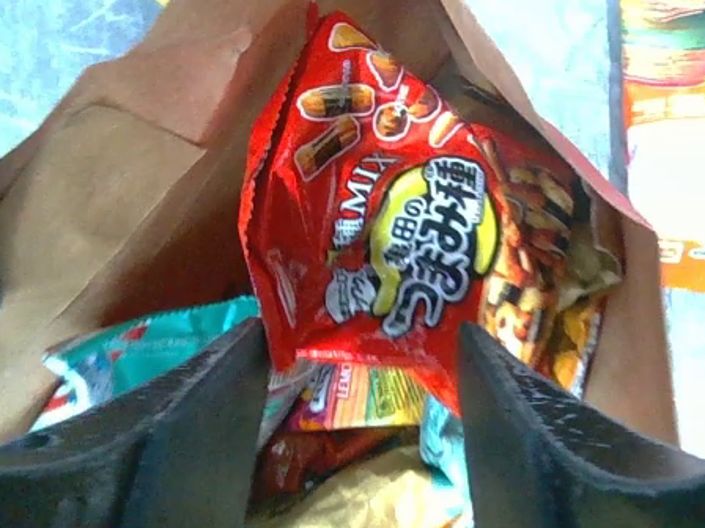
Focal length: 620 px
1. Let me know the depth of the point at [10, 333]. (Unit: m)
about 0.173m
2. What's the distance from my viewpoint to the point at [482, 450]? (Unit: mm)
about 100mm
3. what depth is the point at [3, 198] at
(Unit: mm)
about 140mm
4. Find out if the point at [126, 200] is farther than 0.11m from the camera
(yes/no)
yes
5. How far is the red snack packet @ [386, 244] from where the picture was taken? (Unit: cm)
about 15.5cm
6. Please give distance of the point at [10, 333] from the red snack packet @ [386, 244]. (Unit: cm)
about 10.6cm
